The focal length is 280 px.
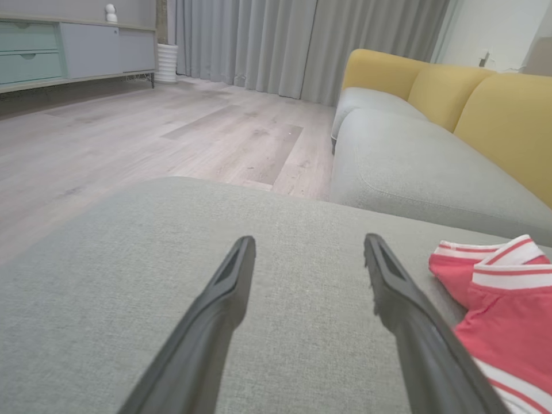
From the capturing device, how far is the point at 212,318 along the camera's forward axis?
0.230 ft

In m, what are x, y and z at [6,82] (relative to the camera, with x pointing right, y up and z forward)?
(-1.407, 0.650, 1.567)

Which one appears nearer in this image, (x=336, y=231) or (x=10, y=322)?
(x=10, y=322)

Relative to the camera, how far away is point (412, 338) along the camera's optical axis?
6.4 centimetres

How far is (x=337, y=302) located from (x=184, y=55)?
4201mm

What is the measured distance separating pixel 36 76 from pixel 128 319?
211.6cm

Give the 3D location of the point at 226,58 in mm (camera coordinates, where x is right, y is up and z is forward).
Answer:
(-612, 1852, 3654)

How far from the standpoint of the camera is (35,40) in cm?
166.0

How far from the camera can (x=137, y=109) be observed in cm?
211.4

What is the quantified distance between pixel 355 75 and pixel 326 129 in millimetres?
680

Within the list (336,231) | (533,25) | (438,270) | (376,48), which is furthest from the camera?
(376,48)

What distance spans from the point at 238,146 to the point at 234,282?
1716 millimetres

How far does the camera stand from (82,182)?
1.146m

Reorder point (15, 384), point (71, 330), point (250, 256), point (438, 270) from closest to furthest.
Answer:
point (250, 256)
point (15, 384)
point (71, 330)
point (438, 270)

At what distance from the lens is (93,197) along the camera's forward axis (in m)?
1.067

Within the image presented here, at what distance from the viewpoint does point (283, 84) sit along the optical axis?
3637 millimetres

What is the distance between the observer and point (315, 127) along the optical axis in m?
2.467

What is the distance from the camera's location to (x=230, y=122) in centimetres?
217.9

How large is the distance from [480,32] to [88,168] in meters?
2.760

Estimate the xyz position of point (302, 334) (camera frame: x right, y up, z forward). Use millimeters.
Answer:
(22, -105, 223)

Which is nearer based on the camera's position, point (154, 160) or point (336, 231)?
point (336, 231)

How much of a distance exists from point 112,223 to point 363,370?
313 millimetres

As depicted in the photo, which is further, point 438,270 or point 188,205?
point 188,205
